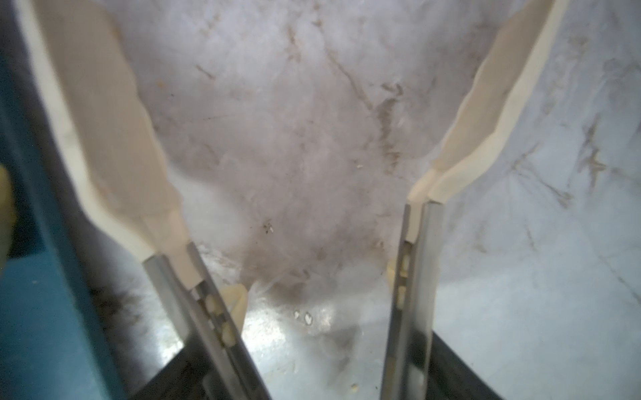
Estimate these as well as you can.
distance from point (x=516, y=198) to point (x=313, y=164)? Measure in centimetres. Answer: 10.2 centimeters.
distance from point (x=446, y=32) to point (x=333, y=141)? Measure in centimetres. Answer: 6.6 centimeters.
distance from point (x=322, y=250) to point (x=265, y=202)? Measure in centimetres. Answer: 3.3 centimeters.
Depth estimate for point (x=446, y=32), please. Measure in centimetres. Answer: 9.7 centimeters.
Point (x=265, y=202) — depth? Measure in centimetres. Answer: 9.9 centimeters.
